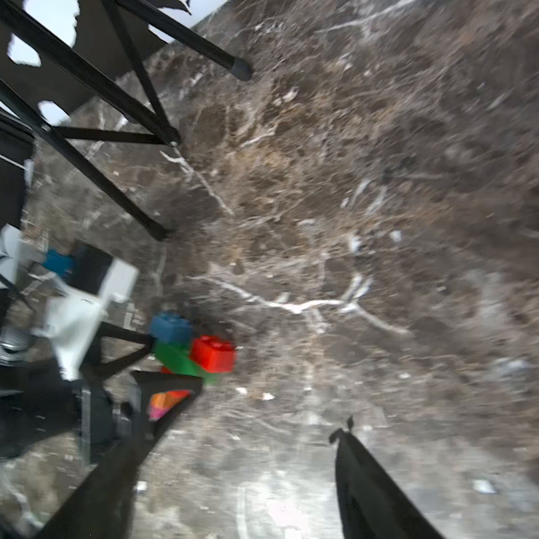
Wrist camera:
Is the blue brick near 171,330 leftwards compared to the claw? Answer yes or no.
Yes.
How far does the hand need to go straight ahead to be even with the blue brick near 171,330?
0.195m.
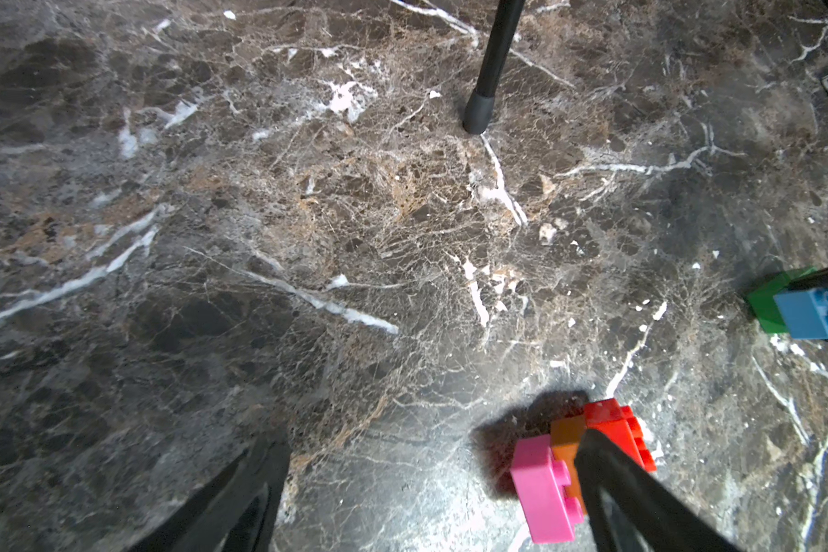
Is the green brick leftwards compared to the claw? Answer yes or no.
No.
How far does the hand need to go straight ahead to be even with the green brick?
0.149m.
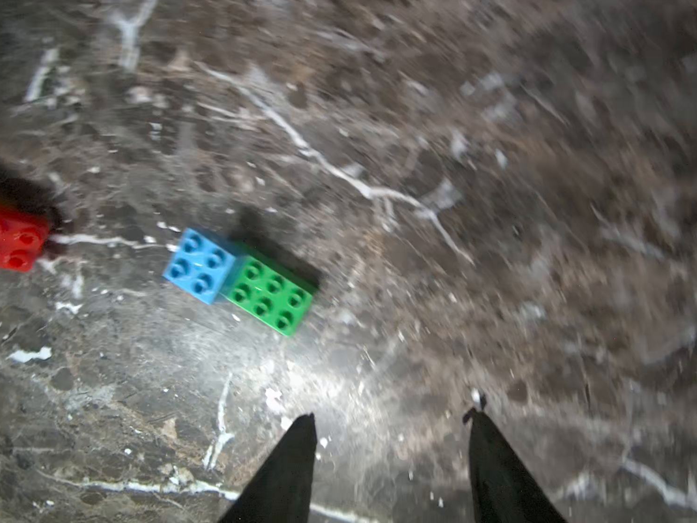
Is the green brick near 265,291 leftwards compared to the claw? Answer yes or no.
Yes.
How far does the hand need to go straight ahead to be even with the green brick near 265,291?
0.111m.
